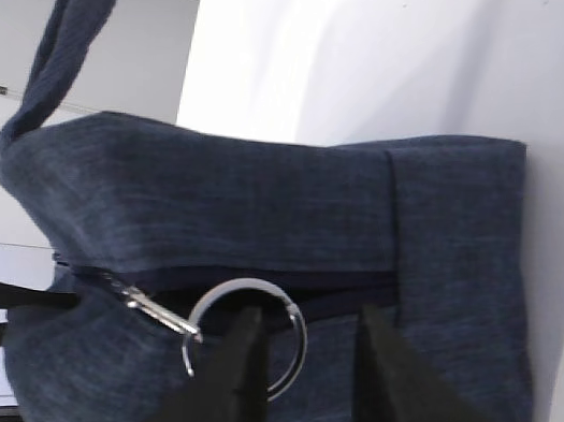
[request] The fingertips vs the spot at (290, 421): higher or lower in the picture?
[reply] Higher
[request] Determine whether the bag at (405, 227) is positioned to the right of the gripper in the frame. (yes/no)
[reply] Yes
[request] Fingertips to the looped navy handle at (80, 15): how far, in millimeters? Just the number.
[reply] 132
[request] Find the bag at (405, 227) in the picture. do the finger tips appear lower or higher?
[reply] Lower
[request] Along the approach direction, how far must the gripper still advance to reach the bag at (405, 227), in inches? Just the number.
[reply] 2.0
